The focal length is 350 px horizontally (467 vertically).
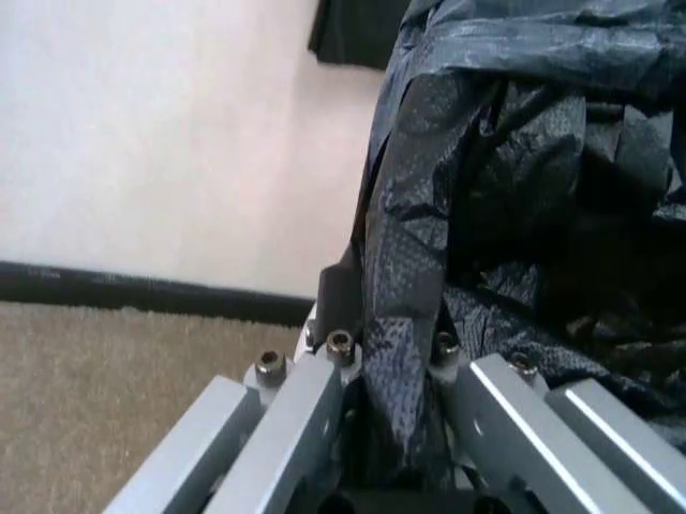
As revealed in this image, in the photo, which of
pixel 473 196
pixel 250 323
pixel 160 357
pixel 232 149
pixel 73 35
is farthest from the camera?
pixel 250 323

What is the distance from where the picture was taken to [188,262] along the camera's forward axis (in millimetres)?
470

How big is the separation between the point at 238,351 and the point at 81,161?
0.270 metres

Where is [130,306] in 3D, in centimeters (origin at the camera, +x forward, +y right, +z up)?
(48.5, -29.8, -4.8)

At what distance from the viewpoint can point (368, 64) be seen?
1.033 feet

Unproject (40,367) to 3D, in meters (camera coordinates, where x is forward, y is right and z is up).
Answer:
(0.414, -0.365, -0.097)

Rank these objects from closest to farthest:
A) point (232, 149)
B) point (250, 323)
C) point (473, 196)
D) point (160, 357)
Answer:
point (473, 196), point (232, 149), point (160, 357), point (250, 323)

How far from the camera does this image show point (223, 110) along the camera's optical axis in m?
0.355

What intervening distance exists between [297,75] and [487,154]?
0.918ft

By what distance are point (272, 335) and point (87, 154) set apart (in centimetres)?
30.7

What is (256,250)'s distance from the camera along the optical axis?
478 millimetres

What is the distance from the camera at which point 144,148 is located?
14.29 inches

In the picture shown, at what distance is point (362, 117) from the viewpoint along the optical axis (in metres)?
0.386

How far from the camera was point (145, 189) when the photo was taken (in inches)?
15.41

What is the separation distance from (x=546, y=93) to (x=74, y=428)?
1.663ft

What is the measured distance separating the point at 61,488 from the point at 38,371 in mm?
116

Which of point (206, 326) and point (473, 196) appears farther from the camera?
point (206, 326)

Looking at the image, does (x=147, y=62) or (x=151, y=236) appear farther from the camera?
(x=151, y=236)

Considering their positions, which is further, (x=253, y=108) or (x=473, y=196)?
(x=253, y=108)

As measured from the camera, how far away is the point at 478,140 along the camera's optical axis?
0.105 m

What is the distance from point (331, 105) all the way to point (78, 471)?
0.411 meters

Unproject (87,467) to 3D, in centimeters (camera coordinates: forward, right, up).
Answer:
(38.3, -28.4, -17.3)

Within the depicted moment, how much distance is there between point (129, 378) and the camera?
446 millimetres
